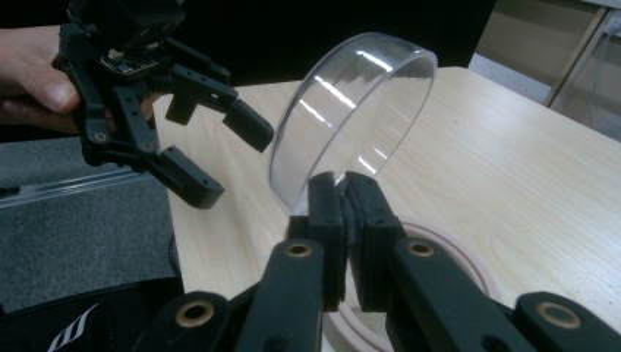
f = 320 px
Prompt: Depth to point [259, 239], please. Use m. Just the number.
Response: 0.264

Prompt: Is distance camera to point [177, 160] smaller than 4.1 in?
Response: No

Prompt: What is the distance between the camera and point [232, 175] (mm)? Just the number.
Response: 325

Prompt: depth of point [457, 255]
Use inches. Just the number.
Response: 5.9

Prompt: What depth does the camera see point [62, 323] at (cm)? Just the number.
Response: 34.1

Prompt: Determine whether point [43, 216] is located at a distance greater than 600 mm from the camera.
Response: Yes

